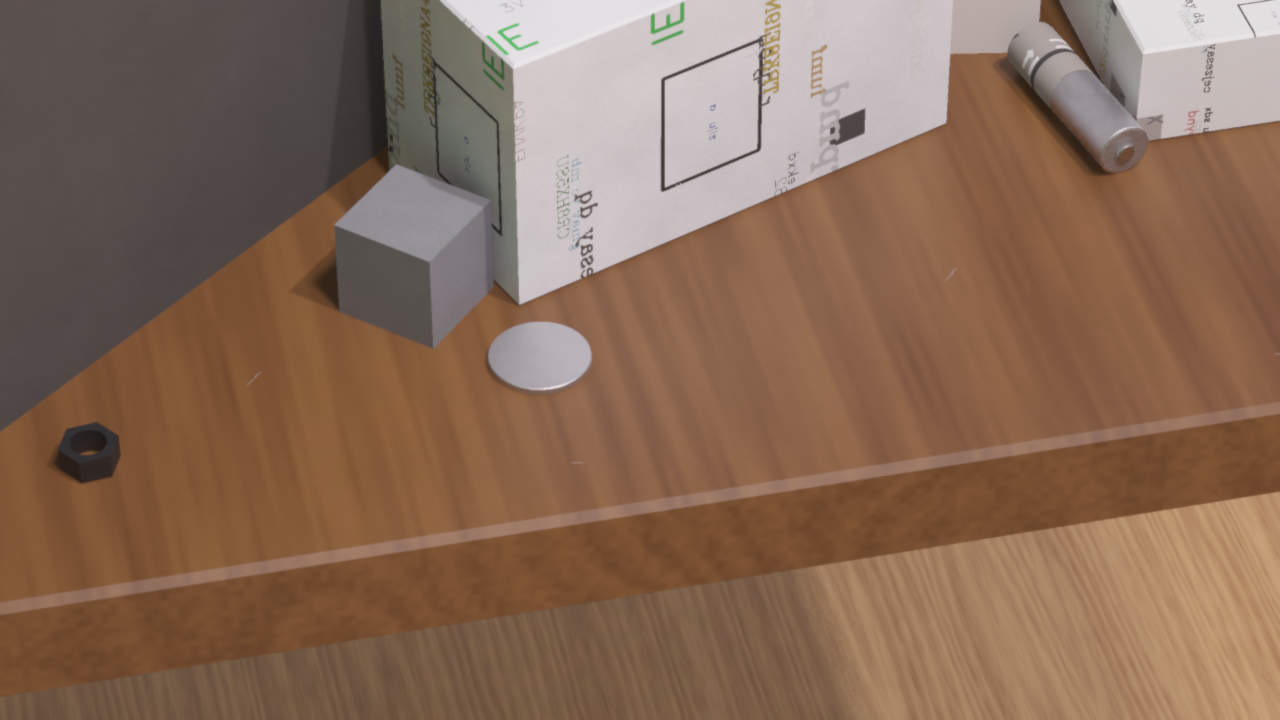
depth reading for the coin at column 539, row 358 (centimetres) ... 104.6
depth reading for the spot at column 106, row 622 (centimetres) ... 99.4
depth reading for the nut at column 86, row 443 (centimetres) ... 102.3
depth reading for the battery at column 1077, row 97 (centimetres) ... 110.7
